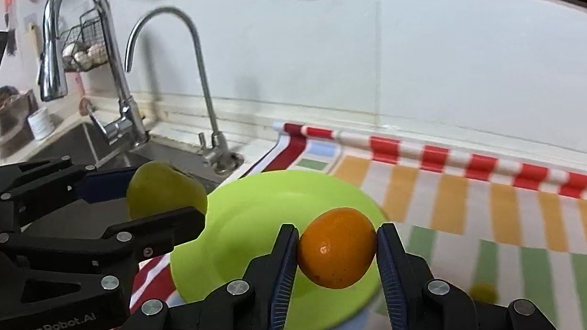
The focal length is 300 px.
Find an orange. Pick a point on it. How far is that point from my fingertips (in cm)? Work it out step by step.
Where the fingertips would meet: pixel (339, 234), depth ≈ 12.9 cm
Orange: pixel (337, 247), depth ≈ 10.6 cm
Ahead = object depth − fingertip depth = 10.6 − 12.9 = -2.3 cm
Right of the fingertips ≈ -0.1 cm
Down from the fingertips ≈ -0.2 cm
Total distance = √(ahead² + right² + down²) = √((-2.3)² + (-0.1)² + (-0.2)²) = 2.3 cm
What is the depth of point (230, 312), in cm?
6.1
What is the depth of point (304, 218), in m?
0.320
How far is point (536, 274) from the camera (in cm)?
23.1
